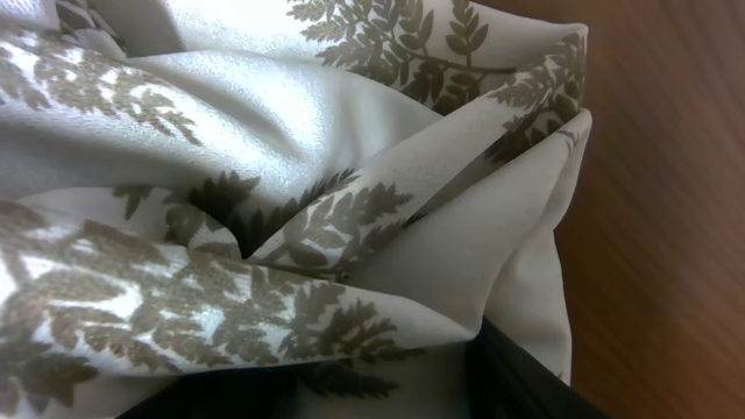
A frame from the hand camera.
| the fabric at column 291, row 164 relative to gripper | left 1.6 cm; up 4.7 cm; forward 0.2 cm |
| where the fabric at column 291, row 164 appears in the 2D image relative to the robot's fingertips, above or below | above |
